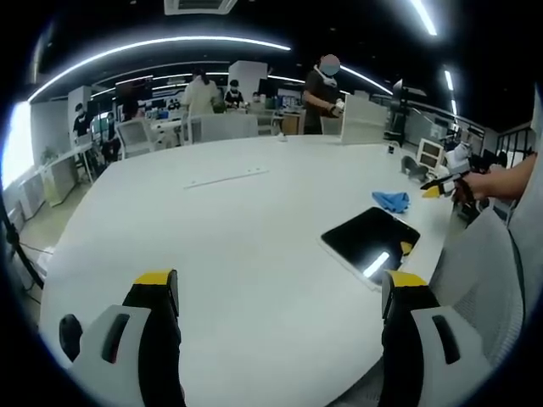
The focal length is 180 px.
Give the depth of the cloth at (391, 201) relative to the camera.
46 cm
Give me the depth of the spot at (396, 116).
227 cm
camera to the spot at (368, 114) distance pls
122 cm
